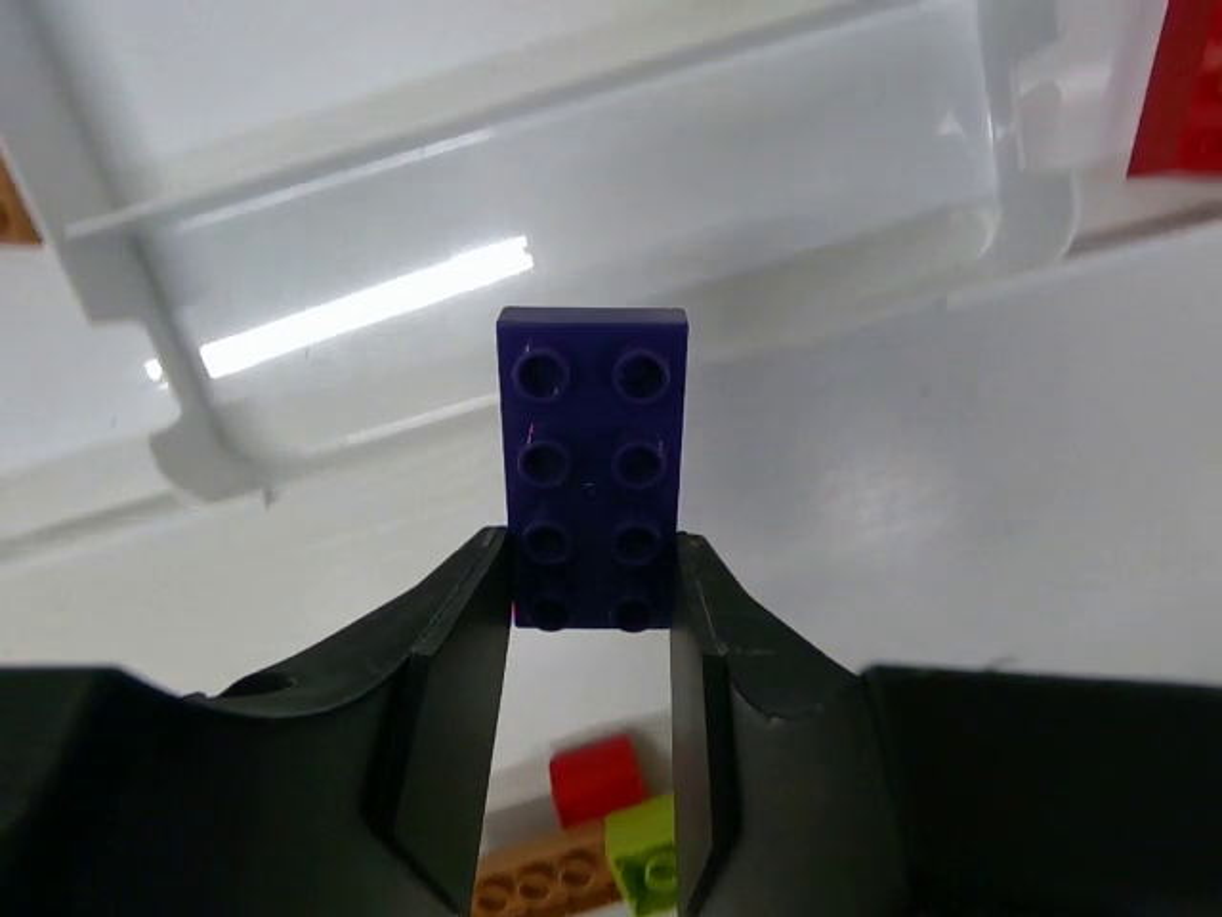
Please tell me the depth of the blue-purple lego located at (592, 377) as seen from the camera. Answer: 12.8 centimetres
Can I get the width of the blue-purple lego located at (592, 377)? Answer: 3.1 centimetres
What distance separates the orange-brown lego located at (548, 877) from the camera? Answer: 26.7 centimetres
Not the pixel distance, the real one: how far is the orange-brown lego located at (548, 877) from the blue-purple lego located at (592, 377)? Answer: 21.4 centimetres
